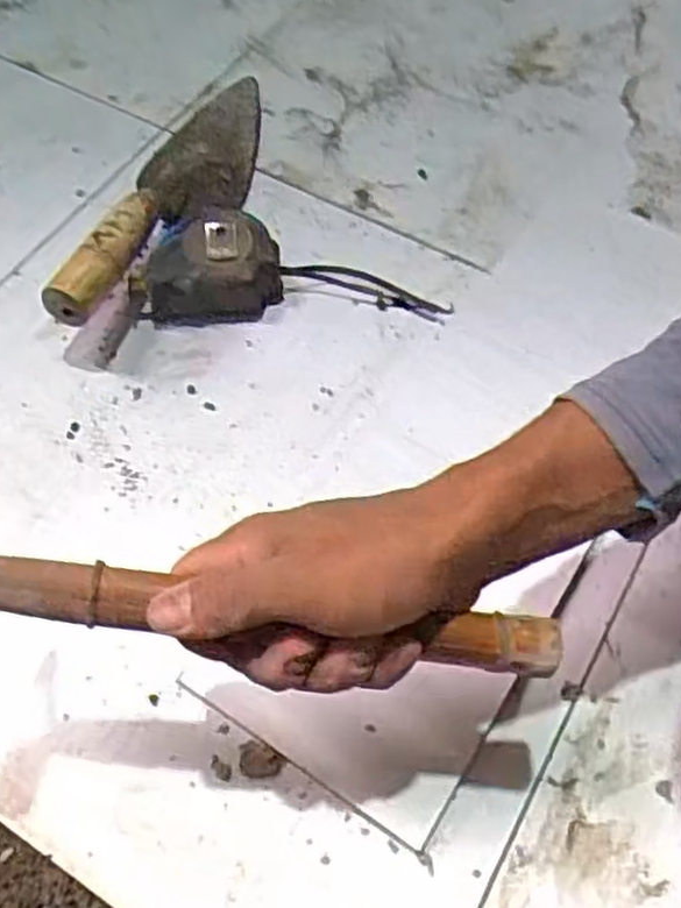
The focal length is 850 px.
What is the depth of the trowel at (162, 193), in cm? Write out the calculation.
Edge pixels: (260, 95), (45, 311)
Actual span ≈ 24.0 cm
Apparent span = √((260 - 45)² + (311 - 95)²) = 305 px
Depth = focal length · actual span / apparent span = 850 · 24.0 / 305 = 66.9 cm
